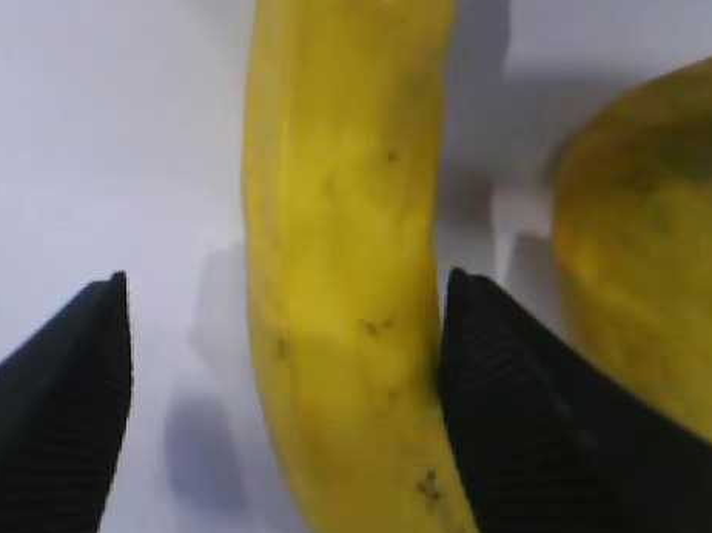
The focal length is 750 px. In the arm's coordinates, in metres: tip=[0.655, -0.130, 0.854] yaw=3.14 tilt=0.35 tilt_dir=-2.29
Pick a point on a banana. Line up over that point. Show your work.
Banana: pixel (356, 2)
Where the gripper would land: (282, 321)
Offset right in the picture ≈ 0.014 m
Offset up in the picture ≈ 0.052 m
Picture right, in the arm's axes = (cos(yaw), sin(yaw)) = (cos(3.14), sin(3.14)) = (-1.000, 0.002)
Picture up, in the arm's axes = (-sin(yaw), cos(yaw)) = (-0.002, -1.000)
Move = offset right × picture right + offset up × picture up = 0.014 × (-1.000, 0.002) + 0.052 × (-0.002, -1.000) = (-0.014, -0.052) m
New position = tip + move = (0.655, -0.130) + (-0.014, -0.052) = (0.641, -0.182) m
Distance to move = √((-0.014)² + (-0.052)²) = 0.054 m
Already lined up (within 0.02 m)? 0.054 ≥ 0.02, so no
